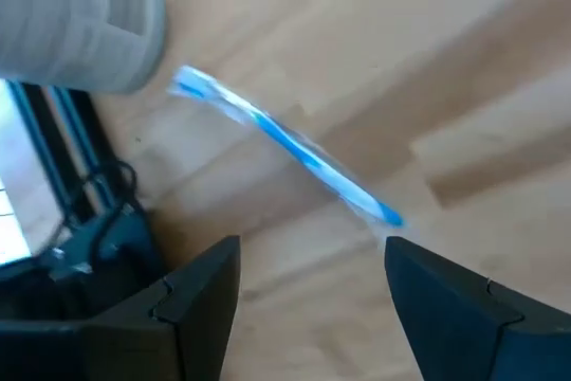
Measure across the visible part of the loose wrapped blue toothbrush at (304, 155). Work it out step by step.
Physical span ≈ 19.8 cm
Edge pixels: (175, 74), (400, 216)
Span in pixels = √((400 - 175)² + (216 - 74)²) = 266 px
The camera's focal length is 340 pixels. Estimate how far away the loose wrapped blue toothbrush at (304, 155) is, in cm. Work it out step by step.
Distance from the camera = focal length · physical span / span in pixels = 340 · 19.8 / 266 = 25.3 cm
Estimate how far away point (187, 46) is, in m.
0.264
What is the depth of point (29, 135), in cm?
34.8
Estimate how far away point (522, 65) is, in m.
0.178
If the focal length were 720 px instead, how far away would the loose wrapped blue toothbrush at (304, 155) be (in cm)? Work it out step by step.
Distance from the camera = focal length · physical span / span in pixels = 720 · 19.8 / 266 = 53.6 cm
